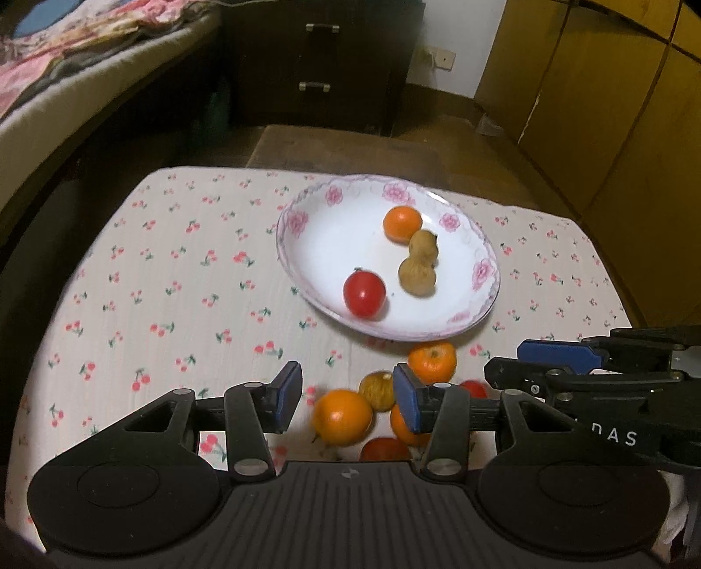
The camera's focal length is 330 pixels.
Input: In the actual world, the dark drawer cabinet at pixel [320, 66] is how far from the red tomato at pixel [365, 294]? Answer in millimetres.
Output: around 889mm
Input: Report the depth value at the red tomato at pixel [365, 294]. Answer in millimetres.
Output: around 219mm
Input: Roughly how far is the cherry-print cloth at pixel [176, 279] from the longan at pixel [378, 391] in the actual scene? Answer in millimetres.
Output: around 177mm
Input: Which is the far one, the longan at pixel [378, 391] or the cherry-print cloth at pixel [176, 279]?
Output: the cherry-print cloth
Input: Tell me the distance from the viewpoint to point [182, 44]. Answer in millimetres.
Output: around 424mm
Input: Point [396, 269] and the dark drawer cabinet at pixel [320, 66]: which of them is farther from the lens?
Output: the dark drawer cabinet at pixel [320, 66]
